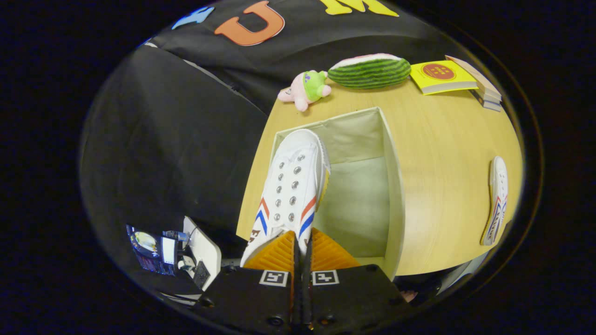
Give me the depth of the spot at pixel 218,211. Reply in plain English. The estimated depth of the spot at pixel 218,211 from the camera is 33 inches.
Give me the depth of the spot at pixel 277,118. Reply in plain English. The estimated depth of the spot at pixel 277,118 from the camera is 25 inches.
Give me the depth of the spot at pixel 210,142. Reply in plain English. The estimated depth of the spot at pixel 210,142 from the camera is 28 inches.
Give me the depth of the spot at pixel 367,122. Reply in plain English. The estimated depth of the spot at pixel 367,122 from the camera is 9 inches.
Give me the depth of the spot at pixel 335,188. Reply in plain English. The estimated depth of the spot at pixel 335,188 from the camera is 14 inches.
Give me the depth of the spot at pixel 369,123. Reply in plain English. The estimated depth of the spot at pixel 369,123 from the camera is 9 inches.
